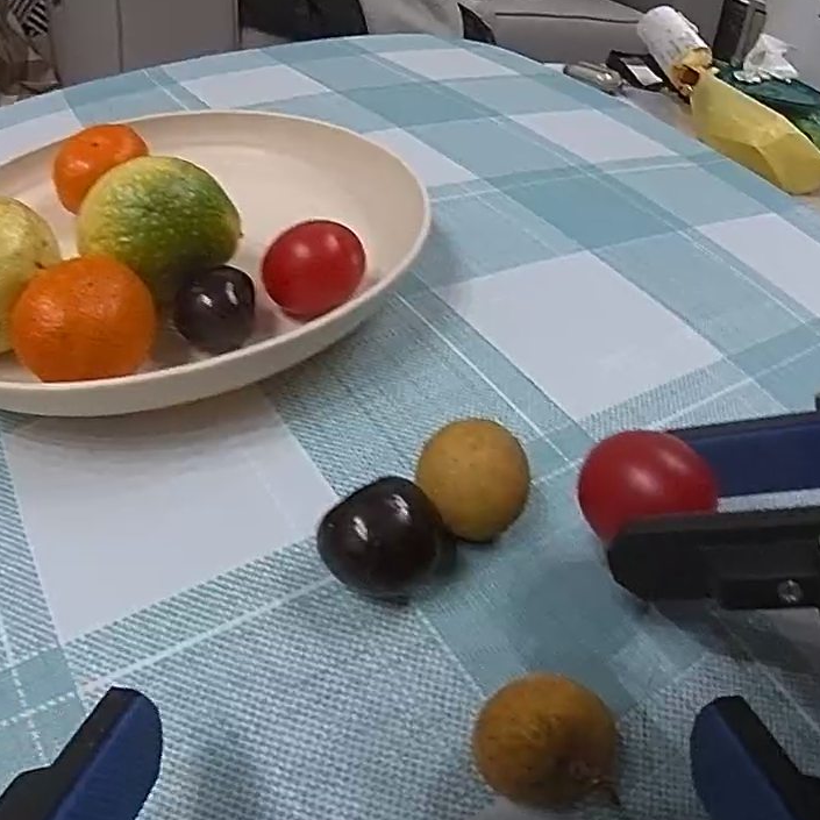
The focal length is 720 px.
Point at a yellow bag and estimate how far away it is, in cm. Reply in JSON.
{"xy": [729, 119], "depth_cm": 56.7}
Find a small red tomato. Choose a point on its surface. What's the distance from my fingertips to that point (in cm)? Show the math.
Where the fingertips would meet: at (420, 685), depth ≈ 13.1 cm
Small red tomato: at (315, 261), depth ≈ 20.2 cm
Forward = object depth − fingertip depth = 20.2 − 13.1 = 7.1 cm
Right of the fingertips ≈ -3.1 cm
Down from the fingertips ≈ -10.5 cm
Straight-line distance = √(forward² + right² + down²) = √(7.1² + (-3.1)² + (-10.5)²) = 13.0 cm
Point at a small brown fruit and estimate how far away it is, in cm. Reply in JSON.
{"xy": [542, 733], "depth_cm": 11.9}
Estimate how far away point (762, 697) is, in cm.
15.2
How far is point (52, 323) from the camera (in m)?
0.164
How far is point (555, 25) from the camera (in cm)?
110.7
